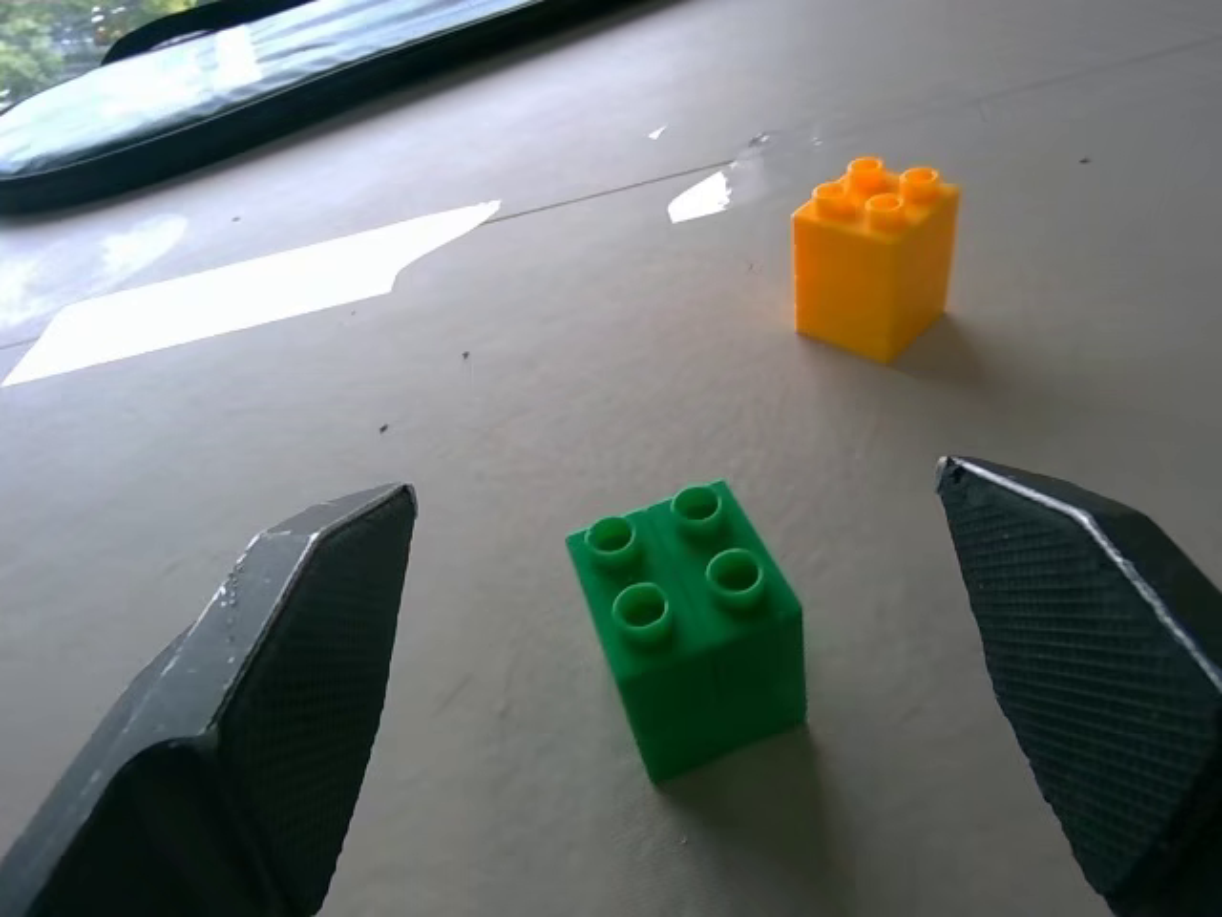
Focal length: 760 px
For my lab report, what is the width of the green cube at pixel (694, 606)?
2.8 cm
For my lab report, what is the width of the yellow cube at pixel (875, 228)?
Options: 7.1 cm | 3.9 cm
3.9 cm
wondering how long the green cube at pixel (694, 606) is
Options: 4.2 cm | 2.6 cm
4.2 cm
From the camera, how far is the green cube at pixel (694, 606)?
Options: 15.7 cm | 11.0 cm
11.0 cm
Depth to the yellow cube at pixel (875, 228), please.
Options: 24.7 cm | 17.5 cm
17.5 cm
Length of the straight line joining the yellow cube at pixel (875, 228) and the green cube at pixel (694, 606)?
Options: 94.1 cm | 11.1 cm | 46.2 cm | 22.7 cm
11.1 cm
